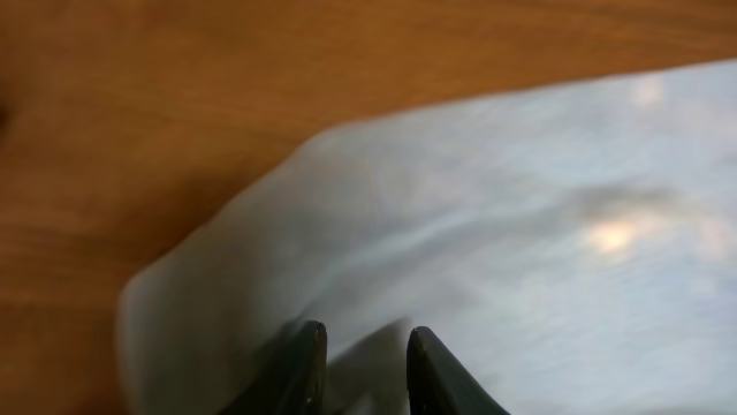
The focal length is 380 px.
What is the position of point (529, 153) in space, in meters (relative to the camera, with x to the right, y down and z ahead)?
(0.056, -0.019, 0.132)

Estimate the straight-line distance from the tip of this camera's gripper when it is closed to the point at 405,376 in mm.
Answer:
18

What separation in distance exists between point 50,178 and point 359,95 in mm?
95

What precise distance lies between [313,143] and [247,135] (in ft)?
0.071

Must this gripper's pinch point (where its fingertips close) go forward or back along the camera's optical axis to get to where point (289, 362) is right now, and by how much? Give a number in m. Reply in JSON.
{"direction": "back", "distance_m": 0.025}

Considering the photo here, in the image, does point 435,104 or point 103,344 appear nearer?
point 103,344

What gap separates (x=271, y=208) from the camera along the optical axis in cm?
11.2

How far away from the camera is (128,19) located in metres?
0.119

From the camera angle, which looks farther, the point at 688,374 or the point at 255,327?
the point at 688,374

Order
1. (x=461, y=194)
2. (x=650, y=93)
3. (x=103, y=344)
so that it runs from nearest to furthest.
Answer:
(x=103, y=344), (x=461, y=194), (x=650, y=93)

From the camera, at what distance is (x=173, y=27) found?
0.400ft

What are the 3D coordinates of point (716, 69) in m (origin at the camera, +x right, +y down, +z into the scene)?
(0.151, -0.061, 0.162)

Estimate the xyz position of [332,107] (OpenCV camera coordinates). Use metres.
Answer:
(-0.013, -0.034, 0.126)

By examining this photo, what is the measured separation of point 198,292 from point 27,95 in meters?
0.077

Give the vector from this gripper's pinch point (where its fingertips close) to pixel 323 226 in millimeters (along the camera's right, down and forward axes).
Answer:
(-13, -28, 16)

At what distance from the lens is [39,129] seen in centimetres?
10.7

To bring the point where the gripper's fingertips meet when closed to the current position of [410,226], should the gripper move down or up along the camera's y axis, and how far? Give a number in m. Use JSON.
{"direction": "up", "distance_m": 0.028}

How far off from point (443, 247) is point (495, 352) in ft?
0.117

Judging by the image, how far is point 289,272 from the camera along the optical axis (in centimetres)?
10.8

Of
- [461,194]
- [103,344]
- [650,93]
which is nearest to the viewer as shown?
[103,344]

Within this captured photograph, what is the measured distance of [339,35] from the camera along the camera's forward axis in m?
0.133

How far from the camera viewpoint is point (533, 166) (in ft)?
0.429

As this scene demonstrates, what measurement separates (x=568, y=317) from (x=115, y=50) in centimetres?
16.8

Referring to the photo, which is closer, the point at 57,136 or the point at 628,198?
the point at 57,136

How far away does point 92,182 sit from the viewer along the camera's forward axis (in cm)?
10.6

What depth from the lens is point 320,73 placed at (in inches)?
5.05

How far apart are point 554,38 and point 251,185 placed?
0.440 ft
